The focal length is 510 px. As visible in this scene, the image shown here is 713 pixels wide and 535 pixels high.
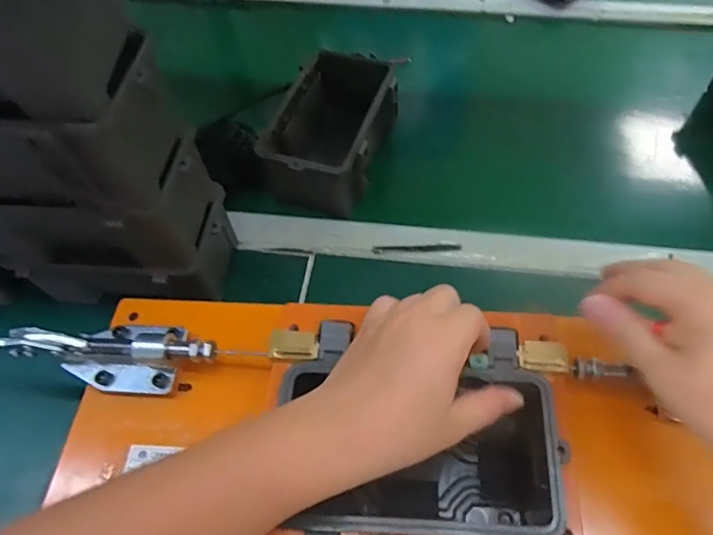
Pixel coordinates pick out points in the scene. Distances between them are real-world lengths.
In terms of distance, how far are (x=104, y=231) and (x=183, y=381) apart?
12.2cm

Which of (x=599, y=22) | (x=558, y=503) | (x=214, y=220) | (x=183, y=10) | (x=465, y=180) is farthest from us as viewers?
(x=465, y=180)

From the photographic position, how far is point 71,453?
0.35 meters

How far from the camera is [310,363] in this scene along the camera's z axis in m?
0.34

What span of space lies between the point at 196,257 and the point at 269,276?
0.400 feet

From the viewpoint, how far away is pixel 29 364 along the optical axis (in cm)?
51.2

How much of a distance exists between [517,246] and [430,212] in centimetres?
47.4

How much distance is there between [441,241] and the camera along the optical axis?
0.51 m

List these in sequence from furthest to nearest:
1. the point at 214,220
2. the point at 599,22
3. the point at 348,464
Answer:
the point at 599,22 → the point at 214,220 → the point at 348,464

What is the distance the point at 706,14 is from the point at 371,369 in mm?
762

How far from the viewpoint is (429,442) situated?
0.27 meters

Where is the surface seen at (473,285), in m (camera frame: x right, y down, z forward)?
(0.117, 0.018, 0.499)

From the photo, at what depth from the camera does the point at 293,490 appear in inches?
9.95

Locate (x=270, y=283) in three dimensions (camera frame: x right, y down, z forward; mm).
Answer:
(-89, 16, 543)

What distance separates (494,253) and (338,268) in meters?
0.16

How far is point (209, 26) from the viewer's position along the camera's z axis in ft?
2.73

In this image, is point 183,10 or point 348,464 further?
point 183,10

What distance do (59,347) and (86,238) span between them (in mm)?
81

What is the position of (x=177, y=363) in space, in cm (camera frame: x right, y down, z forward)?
(-12.4, 6.7, 36.7)

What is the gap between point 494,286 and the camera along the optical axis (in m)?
0.50

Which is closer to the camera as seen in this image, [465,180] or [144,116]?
[144,116]

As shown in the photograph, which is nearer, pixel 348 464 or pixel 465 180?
pixel 348 464

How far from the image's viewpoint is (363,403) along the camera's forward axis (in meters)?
0.26
